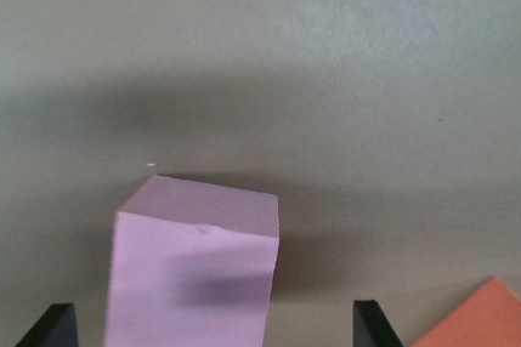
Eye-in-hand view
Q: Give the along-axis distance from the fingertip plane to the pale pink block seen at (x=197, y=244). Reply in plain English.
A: Roughly 1.4 cm.
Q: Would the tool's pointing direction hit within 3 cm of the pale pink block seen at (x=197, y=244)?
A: yep
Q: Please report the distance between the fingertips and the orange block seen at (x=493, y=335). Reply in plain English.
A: I'd put it at 12.8 cm.
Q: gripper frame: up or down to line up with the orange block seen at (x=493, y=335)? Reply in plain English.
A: The gripper should go down.
